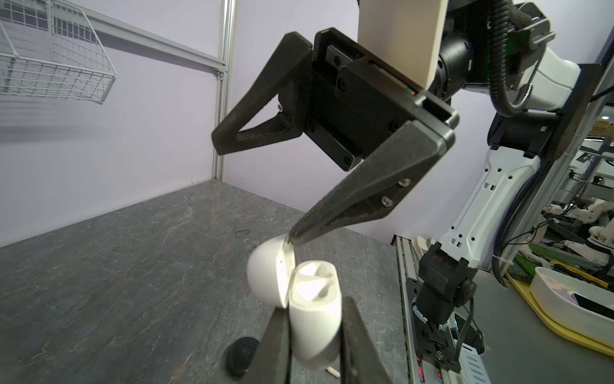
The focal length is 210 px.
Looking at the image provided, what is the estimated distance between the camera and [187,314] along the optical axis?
34.2 centimetres

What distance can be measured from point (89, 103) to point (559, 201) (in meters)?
1.146

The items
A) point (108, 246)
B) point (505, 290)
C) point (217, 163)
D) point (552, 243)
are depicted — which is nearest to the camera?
point (108, 246)

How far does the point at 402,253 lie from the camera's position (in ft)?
2.157

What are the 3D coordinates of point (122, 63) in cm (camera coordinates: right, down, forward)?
(-43.4, -27.0, 49.5)

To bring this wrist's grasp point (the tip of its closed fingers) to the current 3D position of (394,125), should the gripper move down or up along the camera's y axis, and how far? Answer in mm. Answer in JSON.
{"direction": "up", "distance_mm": 83}

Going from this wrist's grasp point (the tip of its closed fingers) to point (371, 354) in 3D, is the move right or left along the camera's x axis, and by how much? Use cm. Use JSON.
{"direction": "right", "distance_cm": 1.9}

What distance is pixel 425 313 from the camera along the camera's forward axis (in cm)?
41.7

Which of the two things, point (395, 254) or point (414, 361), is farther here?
point (395, 254)

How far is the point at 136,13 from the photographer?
48.7cm

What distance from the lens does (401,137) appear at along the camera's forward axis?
102 mm

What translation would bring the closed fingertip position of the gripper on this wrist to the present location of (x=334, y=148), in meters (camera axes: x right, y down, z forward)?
(0.018, -0.079, 0.067)

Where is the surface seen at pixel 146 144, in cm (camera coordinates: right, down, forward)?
(-45.8, -11.7, 59.9)

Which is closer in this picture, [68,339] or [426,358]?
[68,339]

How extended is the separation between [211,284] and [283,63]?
40.1 centimetres

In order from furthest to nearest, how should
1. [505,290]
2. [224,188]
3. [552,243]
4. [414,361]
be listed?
[552,243]
[224,188]
[505,290]
[414,361]

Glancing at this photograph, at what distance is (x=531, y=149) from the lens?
0.333 m

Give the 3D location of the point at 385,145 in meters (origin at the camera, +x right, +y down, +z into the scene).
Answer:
(0.035, -0.019, 0.102)

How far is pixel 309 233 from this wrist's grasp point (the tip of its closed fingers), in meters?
0.032

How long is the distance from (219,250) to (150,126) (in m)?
0.392

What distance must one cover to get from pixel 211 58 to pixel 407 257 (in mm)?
839

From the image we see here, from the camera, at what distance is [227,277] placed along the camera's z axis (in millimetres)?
424

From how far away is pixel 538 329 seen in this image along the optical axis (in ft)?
1.581

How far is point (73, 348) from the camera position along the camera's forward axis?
0.894 feet

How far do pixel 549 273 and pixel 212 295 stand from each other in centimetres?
84.3

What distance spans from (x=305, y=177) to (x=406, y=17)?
2.235ft

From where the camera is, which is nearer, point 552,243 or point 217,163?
point 217,163
